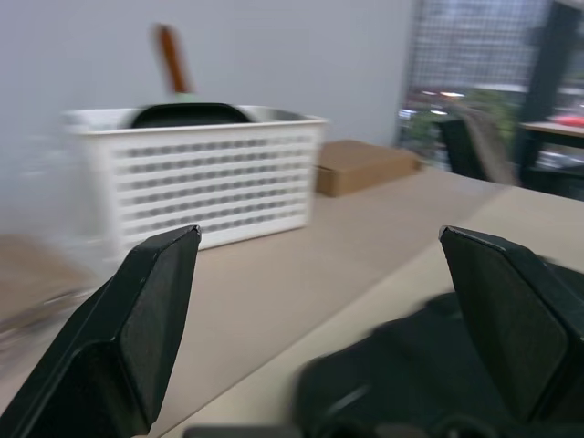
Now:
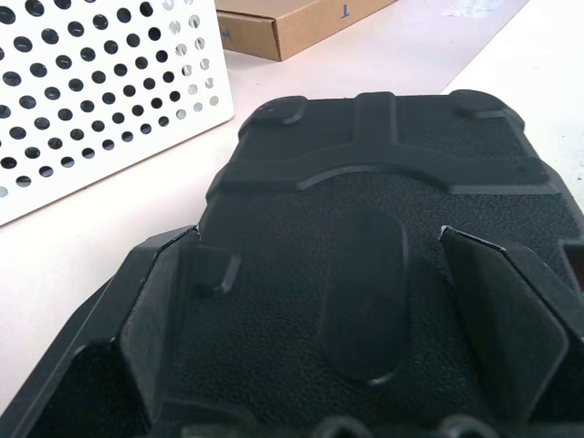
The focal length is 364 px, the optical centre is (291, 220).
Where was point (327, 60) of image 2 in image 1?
[366, 202]
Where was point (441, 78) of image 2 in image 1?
hidden
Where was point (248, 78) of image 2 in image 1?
[313, 203]
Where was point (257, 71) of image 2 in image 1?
[319, 200]
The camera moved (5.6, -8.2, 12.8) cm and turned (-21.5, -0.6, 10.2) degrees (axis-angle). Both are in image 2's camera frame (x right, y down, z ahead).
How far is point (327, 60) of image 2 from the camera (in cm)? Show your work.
Same point in image 1: (366, 202)
Lens distortion: small
With the camera's turn undone = (366, 202) rotated by (21.5, 0.6, -10.2) degrees = (360, 40)
Disparity in x = 360 - 327 = 33 px
Pixels from centre = 360 - 291 = 69 px
Depth = (focal length * move right - pixels from centre * move ahead) / disparity = (364 * 5.6 - 69 * 12.8) / 33 = (2038.4 - 883.2) / 33 = 1155.2 / 33 = 35.0 cm
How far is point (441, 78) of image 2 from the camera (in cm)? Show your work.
Same point in image 1: hidden, so can't triangulate
Depth by eye: about 30.4 cm
